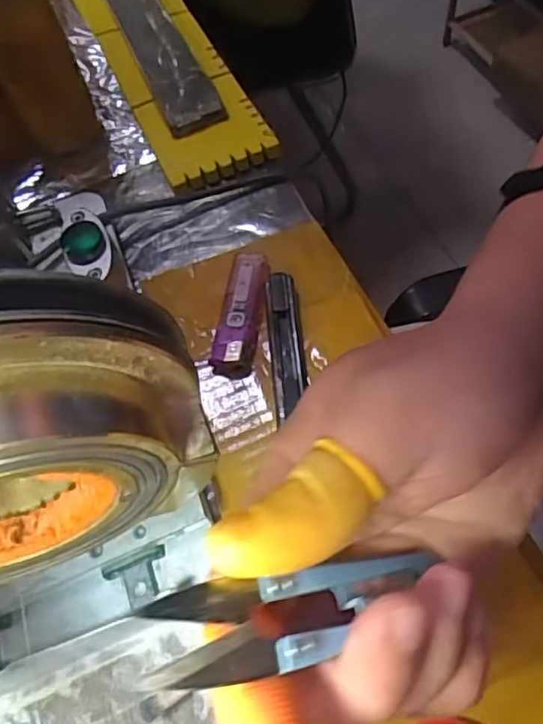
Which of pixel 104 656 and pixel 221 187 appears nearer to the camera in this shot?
pixel 104 656

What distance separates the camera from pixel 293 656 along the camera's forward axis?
148mm

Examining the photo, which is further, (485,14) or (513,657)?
(485,14)

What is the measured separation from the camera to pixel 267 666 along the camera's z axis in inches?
5.64

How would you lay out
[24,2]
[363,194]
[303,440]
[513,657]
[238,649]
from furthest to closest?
[363,194]
[24,2]
[513,657]
[303,440]
[238,649]

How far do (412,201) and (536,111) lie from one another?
36.5 cm

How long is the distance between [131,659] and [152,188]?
0.968 ft

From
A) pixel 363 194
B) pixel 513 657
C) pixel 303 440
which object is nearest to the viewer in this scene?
pixel 303 440

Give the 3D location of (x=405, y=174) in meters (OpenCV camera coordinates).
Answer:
(0.346, -0.489, 1.512)

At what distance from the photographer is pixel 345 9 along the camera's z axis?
0.94 m

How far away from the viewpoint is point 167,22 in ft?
1.57

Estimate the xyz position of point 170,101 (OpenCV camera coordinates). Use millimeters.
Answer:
(-76, -197, 438)

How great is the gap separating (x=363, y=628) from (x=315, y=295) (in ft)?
0.77

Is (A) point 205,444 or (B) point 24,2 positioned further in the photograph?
(B) point 24,2

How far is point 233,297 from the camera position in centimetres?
35.7

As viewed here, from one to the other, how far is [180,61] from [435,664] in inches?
17.24

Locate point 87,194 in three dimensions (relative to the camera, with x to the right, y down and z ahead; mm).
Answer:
(-123, -114, 397)

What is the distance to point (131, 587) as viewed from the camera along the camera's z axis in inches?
11.03

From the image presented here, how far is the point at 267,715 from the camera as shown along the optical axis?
136 mm

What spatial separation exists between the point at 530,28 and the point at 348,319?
1370 mm

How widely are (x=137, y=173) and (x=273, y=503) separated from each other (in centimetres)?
34.4

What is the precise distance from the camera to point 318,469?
156 millimetres

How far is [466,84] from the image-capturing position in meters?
1.39
